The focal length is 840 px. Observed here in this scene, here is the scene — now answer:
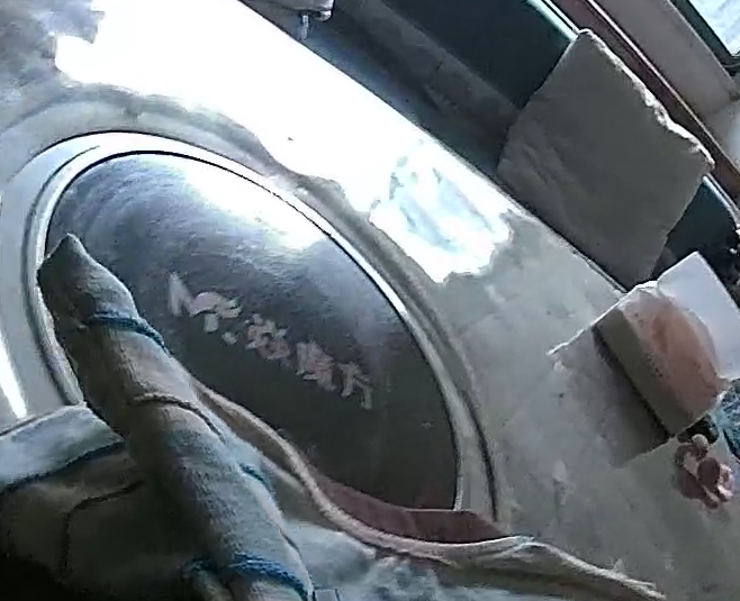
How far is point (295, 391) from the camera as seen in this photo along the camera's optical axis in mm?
354

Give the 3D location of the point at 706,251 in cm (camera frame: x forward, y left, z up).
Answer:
(244.5, -103.6, 17.1)

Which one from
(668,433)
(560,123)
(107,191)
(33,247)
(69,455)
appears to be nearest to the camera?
(69,455)

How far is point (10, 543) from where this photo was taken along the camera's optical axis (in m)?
0.190

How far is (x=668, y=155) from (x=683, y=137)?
0.232 ft

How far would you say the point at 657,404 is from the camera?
0.676 metres

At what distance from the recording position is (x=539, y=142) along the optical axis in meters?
2.101

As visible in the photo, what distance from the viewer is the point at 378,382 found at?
1.327 feet

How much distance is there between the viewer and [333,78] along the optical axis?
626mm

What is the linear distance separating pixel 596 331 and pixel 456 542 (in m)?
0.386

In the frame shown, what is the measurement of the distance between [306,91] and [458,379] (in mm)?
237

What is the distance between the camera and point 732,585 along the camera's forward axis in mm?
601

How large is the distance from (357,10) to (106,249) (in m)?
1.729

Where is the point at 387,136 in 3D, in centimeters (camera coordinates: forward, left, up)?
(62.8, -1.4, 12.4)

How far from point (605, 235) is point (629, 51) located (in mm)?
679

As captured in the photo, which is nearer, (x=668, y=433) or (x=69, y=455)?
(x=69, y=455)

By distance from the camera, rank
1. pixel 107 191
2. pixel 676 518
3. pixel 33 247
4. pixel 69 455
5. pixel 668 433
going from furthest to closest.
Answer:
pixel 668 433 → pixel 676 518 → pixel 107 191 → pixel 33 247 → pixel 69 455

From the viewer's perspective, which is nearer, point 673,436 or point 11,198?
point 11,198

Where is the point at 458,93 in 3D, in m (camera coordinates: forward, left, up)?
(2.084, -0.228, 0.525)

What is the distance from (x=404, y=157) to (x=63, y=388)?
0.408 m

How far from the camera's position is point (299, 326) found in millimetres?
385

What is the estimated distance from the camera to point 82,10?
1.426ft

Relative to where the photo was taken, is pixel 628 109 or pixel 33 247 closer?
pixel 33 247
